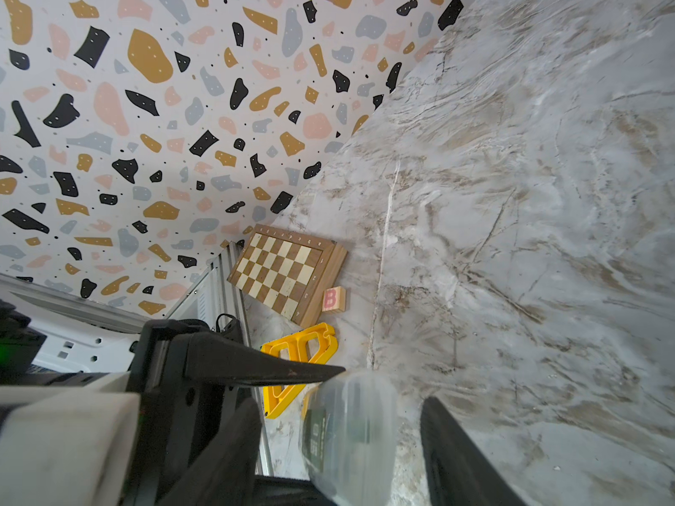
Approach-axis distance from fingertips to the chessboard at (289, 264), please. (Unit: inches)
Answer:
12.9in.
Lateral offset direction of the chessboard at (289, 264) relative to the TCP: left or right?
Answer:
Left.
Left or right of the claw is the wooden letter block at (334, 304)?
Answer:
Left.
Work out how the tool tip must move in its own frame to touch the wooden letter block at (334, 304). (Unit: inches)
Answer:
Left 0.5in, down 5.5in, forward 9.7in.
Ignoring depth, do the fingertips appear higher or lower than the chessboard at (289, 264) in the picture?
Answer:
Lower.
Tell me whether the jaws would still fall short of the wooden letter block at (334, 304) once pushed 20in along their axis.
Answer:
Nope.
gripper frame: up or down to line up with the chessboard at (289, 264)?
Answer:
Down.
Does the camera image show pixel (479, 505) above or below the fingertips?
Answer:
Below.
